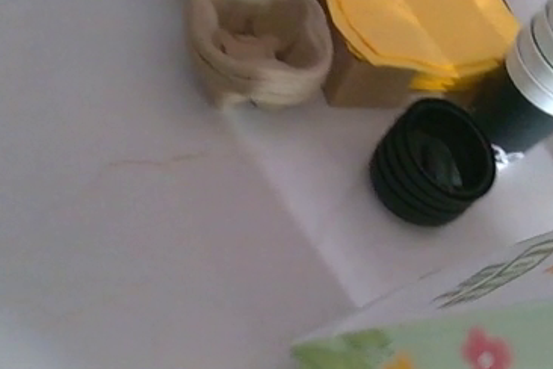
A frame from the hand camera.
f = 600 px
<question>Test: the black cup at 432,165 width greater than 4.8 cm? Return a boolean.</question>
<answer>true</answer>
